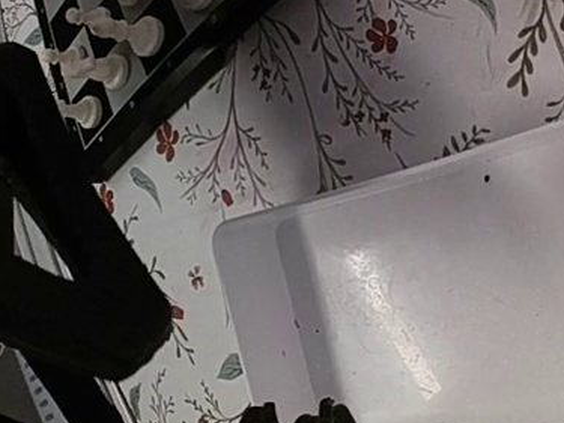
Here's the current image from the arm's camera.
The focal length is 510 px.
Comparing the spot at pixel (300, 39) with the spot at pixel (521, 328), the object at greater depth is the spot at pixel (300, 39).
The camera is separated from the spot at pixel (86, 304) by 0.073m.
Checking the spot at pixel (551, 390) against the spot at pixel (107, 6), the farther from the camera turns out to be the spot at pixel (107, 6).
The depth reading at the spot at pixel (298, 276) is 0.211m.
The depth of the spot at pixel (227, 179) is 0.231m.
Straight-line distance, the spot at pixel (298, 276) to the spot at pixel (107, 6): 0.174m.
